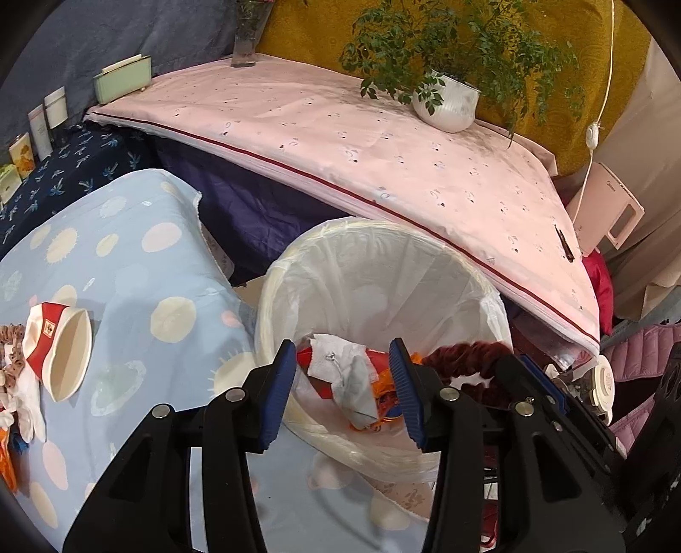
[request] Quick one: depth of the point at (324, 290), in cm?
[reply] around 32.8 centimeters
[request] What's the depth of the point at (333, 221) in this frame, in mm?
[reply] around 273 millimeters
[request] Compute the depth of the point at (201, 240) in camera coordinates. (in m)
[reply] around 0.288 meters
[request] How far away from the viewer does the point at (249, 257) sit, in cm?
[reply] around 72.2 centimeters
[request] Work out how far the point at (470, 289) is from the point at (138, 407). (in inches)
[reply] around 13.7 inches
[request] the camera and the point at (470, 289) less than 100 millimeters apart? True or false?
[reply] false
